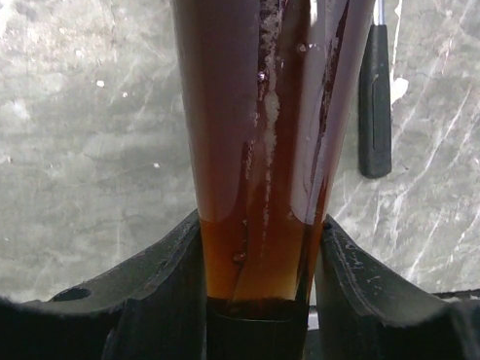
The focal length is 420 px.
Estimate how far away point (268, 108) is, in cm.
10.0
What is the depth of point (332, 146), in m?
0.112
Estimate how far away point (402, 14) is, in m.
0.230
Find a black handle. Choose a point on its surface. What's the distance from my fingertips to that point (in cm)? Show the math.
Where the fingertips would meet: at (266, 219), depth: about 14.9 cm
Black handle: at (375, 84), depth: about 22.2 cm
Forward = object depth - fingertip depth = 22.2 - 14.9 = 7.3 cm
Right of the fingertips: about 5.4 cm
Down from the fingertips: about -6.3 cm
Distance = sqrt(forward^2 + right^2 + down^2) = sqrt(7.3^2 + 5.4^2 + (-6.3)^2) = 11.1 cm
